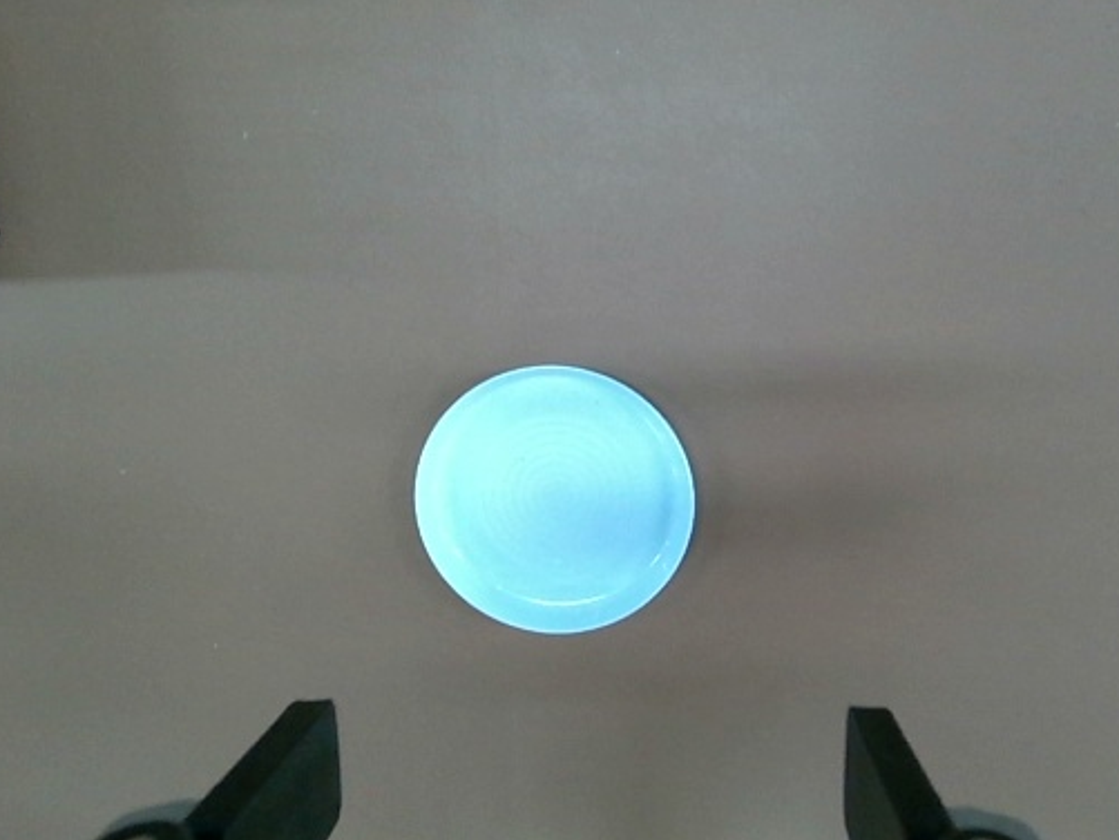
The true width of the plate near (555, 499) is 18.9 cm.
